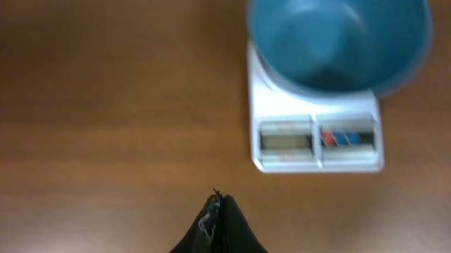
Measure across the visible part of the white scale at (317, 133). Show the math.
True size ≈ 15.7 cm
Edges: (249, 108), (378, 106)
Size in pixels = √((378 - 249)² + (108 - 106)²) = 129 px
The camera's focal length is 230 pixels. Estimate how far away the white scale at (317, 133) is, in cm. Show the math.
Depth = focal length × true size / size in pixels = 230 × 15.7 / 129 = 28.0 cm
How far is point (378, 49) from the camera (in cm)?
25.8
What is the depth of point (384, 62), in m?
0.245
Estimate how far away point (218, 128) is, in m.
0.307
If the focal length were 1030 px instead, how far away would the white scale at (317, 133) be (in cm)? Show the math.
Depth = focal length × true size / size in pixels = 1030 × 15.7 / 129 = 125.4 cm
